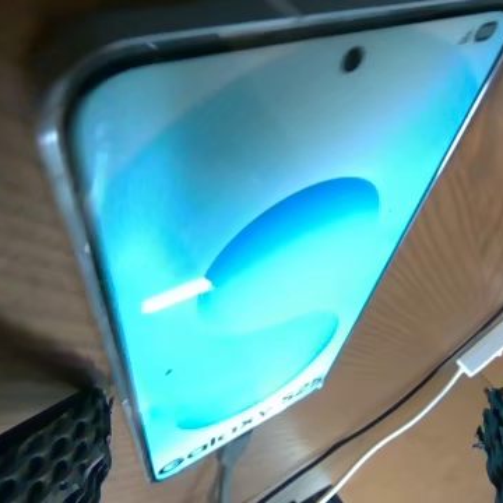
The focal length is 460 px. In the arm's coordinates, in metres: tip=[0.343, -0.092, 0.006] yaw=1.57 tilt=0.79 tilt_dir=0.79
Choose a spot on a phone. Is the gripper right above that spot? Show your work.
Phone: pixel (248, 141)
Spot straight below the gripper: (240, 346)
Offset right in the image ~ 0.007 m
Offset up in the image ~ 0.058 m
Image right, in the arm's axes = (cos(yaw), sin(yaw)) = (cos(1.57), sin(1.57)) = (0.001, 1.000)
Image up, in the arm's axes = (-sin(yaw), cos(yaw)) = (-1.000, 0.001)
Move = offset right * image right + offset up * image up = 0.007 * (0.001, 1.000) + 0.058 * (-1.000, 0.001) = (-0.058, 0.007) m
Goal = tip + move = (0.343, -0.092) + (-0.058, 0.007) = (0.285, -0.085) m
Distance to move = sqrt((-0.058)**2 + 0.007**2) = 0.058 m
Lined up (within 0.02 m)? 0.058 >= 0.02, so no
